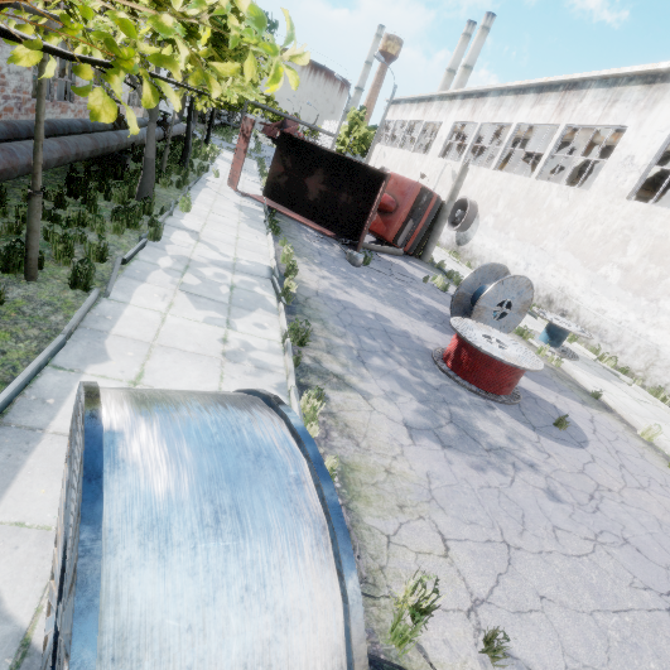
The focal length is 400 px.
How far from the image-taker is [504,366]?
8.30 metres

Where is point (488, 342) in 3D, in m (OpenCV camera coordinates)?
(3.21, 0.16, 8.75)

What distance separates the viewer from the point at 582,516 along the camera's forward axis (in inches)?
235

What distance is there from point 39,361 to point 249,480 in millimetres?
3998

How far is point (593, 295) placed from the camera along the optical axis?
1653 cm

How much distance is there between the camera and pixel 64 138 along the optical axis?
29.7ft

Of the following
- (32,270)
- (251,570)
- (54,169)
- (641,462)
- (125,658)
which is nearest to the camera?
(125,658)

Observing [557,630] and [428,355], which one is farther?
[428,355]

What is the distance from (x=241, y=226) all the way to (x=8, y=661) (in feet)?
40.7

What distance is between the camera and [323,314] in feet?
29.7

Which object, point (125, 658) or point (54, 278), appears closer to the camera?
point (125, 658)

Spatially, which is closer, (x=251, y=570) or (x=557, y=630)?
(x=251, y=570)

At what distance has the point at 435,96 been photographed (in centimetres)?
3486

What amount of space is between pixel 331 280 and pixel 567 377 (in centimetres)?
720

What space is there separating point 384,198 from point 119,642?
1895cm

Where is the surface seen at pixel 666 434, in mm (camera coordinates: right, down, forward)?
(8272, 2501, 10684)

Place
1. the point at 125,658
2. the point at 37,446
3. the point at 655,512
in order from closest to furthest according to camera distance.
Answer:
the point at 125,658 < the point at 37,446 < the point at 655,512

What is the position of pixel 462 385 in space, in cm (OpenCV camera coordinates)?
(257, 103, 843)

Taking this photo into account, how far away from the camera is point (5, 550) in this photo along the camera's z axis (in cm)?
268

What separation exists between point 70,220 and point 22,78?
333 inches

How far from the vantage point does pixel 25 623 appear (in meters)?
2.41

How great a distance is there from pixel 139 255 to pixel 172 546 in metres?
8.07

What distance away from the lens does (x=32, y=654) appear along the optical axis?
7.59 feet
